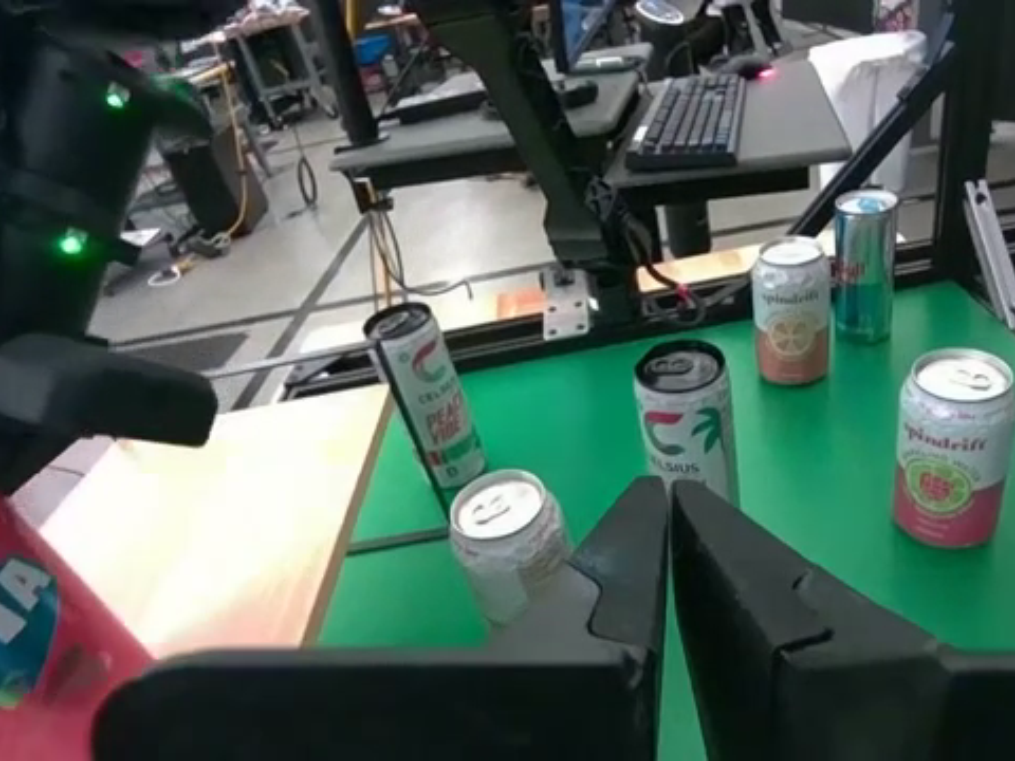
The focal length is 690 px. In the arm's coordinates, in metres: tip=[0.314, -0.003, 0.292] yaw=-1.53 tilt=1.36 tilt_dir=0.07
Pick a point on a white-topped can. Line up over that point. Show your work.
White-topped can: at (502, 537)
Where the gripper would land: below the image
Offset right in the image ≈ -0.098 m
Offset up in the image ≈ 0.185 m
Image right, in the arm's axes = (cos(yaw), sin(yaw)) = (cos(-1.53), sin(-1.53)) = (0.041, -0.999)
Image up, in the arm's axes = (-sin(yaw), cos(yaw)) = (0.999, 0.041)
Move = offset right × image right + offset up × image up = -0.098 × (0.041, -0.999) + 0.185 × (0.999, 0.041) = (0.181, 0.105) m
Target = tip + move = (0.314, -0.003) + (0.181, 0.105) = (0.495, 0.102) m
Distance to move = √(0.181² + 0.105²) = 0.209 m
Lined up before the move (within 0.02 m)? 0.209 ≥ 0.02, so no
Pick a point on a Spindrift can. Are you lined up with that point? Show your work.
Spindrift can: at (954, 447)
Where the gripper would land: below the image
Offset right in the image ≈ 0.161 m
Offset up in the image ≈ 0.235 m
Image right, in the arm's axes = (cos(yaw), sin(yaw)) = (cos(-1.53), sin(-1.53)) = (0.041, -0.999)
Image up, in the arm's axes = (-sin(yaw), cos(yaw)) = (0.999, 0.041)
Move = offset right × image right + offset up × image up = 0.161 × (0.041, -0.999) + 0.235 × (0.999, 0.041) = (0.241, -0.151) m
Target = tip + move = (0.314, -0.003) + (0.241, -0.151) = (0.555, -0.154) m
Distance to move = √(0.241² + (-0.151)²) = 0.284 m
Lined up (within 0.02 m)? 0.284 ≥ 0.02, so no
